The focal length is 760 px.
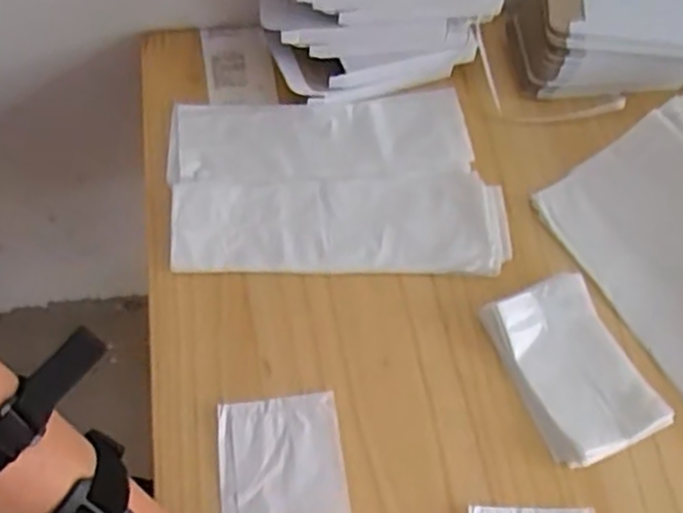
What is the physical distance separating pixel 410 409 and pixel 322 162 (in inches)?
8.67

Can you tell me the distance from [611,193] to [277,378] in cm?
30.8

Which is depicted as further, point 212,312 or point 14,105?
point 14,105

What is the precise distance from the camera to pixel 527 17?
678mm

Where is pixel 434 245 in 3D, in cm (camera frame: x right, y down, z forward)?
(7.2, -0.9, 59.8)

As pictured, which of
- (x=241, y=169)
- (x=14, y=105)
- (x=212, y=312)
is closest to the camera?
(x=212, y=312)

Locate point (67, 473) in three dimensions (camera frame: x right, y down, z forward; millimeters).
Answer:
(-126, 100, 348)

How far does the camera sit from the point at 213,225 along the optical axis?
0.59 meters

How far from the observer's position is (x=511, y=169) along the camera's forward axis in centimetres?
65.0

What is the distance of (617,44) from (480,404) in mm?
339

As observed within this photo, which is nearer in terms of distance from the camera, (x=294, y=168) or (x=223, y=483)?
(x=223, y=483)

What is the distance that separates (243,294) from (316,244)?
0.232 ft

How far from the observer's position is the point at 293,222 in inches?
23.94

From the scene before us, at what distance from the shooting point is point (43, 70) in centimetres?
74.6

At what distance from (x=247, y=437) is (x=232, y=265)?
0.13 metres

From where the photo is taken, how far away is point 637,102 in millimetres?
688

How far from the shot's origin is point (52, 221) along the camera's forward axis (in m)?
0.89

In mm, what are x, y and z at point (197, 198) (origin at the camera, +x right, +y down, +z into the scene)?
(-114, -46, 605)

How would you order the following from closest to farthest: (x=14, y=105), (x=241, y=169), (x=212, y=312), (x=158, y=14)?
(x=212, y=312) < (x=241, y=169) < (x=158, y=14) < (x=14, y=105)

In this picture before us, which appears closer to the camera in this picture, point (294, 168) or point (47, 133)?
point (294, 168)

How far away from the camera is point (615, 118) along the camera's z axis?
2.195ft

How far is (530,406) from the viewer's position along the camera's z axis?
1.760ft

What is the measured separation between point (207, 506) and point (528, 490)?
0.21 m
